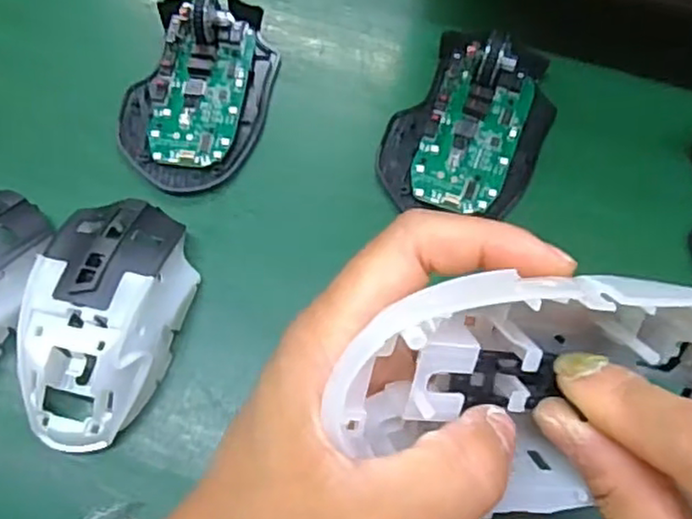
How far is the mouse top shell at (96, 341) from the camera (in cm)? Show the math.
Opposite edges: (145, 201), (52, 449)
Real size ≈ 11.9 cm
Apparent size = sqrt((145 - 52)^2 + (449 - 201)^2) = 265 px
Focal length ≈ 680 px
Distance from the camera = focal length * real size / apparent size = 680 * 11.9 / 265 = 30.5 cm
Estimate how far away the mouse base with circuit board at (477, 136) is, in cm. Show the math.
Opposite edges: (464, 32), (464, 215)
Real size ≈ 9.2 cm
Apparent size = 215 - 32 = 183 px
Distance from the camera = focal length * real size / apparent size = 680 * 9.2 / 183 = 34.2 cm
